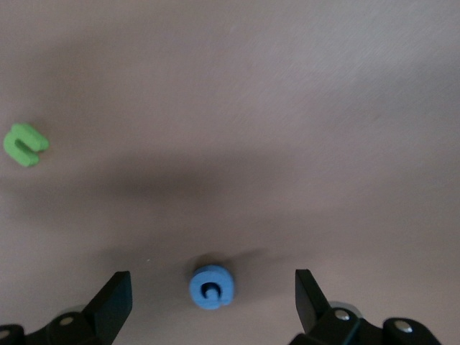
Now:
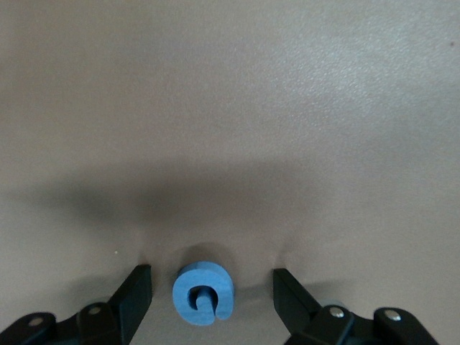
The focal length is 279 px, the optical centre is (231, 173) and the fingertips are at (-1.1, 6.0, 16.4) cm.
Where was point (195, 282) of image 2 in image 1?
[206, 280]
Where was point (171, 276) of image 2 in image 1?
[187, 275]
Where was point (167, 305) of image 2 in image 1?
[185, 295]
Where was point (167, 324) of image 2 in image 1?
[186, 308]
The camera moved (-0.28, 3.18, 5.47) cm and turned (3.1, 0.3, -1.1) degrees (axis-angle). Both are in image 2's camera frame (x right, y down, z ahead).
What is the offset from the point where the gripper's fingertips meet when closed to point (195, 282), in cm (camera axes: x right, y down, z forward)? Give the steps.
Match in image 1: (206, 280)
Lens distortion: small
With the camera's turn undone = (206, 280) rotated by (-3.1, -0.3, 1.1) degrees = (202, 297)
Disparity in y = 297 − 282 = 15 px
Pixels from centre = 297 − 173 = 124 px
Depth = (focal length × move down − pixels from centre × move ahead) ÷ disparity = (279 × 3.18 − 124 × 5.47) ÷ 15 = (887.22 − 678.28) ÷ 15 = 208.94 ÷ 15 = 13.9 cm
Right of the camera = (x − centre x) × depth ÷ focal length = (195 − 231) × 13.9 ÷ 279 = -1.8 cm
Down from the camera = (y − centre y) × depth ÷ focal length = (282 − 173) × 13.9 ÷ 279 = 5.4 cm
From the fingertips = (right, down, depth) − fingertips = (-1.8, 5.4, 13.9) − (-1.1, 6.0, 16.4) = (-0.7, -0.6, -2.5) cm
If I closed now, would that point be between the fingertips? yes
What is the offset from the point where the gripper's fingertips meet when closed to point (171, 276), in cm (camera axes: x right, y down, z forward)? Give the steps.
Match in image 1: (187, 275)
Lens distortion: small
With the camera's turn undone = (187, 275) rotated by (-3.1, -0.3, 1.1) degrees = (182, 292)
Disparity in y = 292 − 276 = 16 px
Pixels from centre = 292 − 173 = 119 px
Depth = (focal length × move down − pixels from centre × move ahead) ÷ disparity = (279 × 3.18 − 119 × 5.47) ÷ 16 = (887.22 − 650.93) ÷ 16 = 236.29 ÷ 16 = 14.8 cm
Right of the camera = (x − centre x) × depth ÷ focal length = (171 − 231) × 14.8 ÷ 279 = -3.2 cm
Down from the camera = (y − centre y) × depth ÷ focal length = (276 − 173) × 14.8 ÷ 279 = 5.5 cm
From the fingertips = (right, down, depth) − fingertips = (-3.2, 5.5, 14.8) − (-1.1, 6.0, 16.4) = (-2.1, -0.5, -1.6) cm
If I closed now, would that point be between the fingertips? maybe
